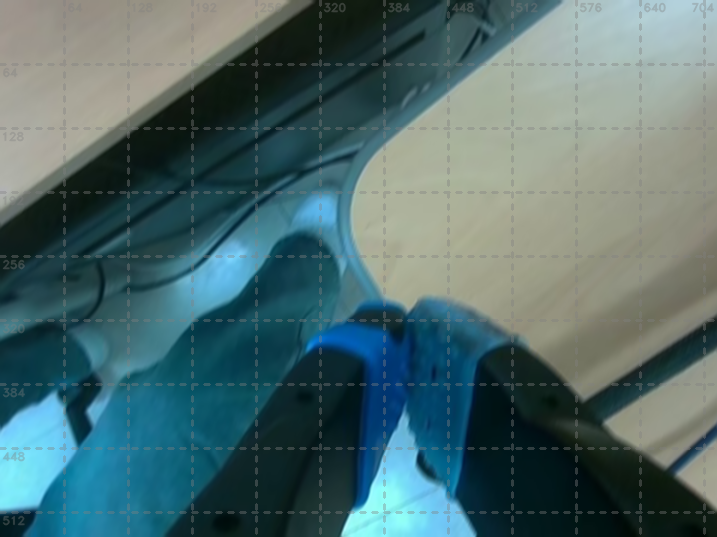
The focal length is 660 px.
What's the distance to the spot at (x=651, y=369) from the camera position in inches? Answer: 12.9
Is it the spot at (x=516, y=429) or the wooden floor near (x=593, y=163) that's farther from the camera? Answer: wooden floor near (x=593, y=163)
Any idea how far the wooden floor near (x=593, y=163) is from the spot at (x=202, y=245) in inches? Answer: 35.0
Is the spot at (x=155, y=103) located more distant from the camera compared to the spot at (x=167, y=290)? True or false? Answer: false
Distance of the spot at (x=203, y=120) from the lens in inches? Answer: 20.6
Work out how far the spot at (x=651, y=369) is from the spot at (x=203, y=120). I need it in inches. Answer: 14.7
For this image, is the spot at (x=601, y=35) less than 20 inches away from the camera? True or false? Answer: true
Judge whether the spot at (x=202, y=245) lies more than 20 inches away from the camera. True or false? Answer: true
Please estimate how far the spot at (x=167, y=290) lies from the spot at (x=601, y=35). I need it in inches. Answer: 37.9
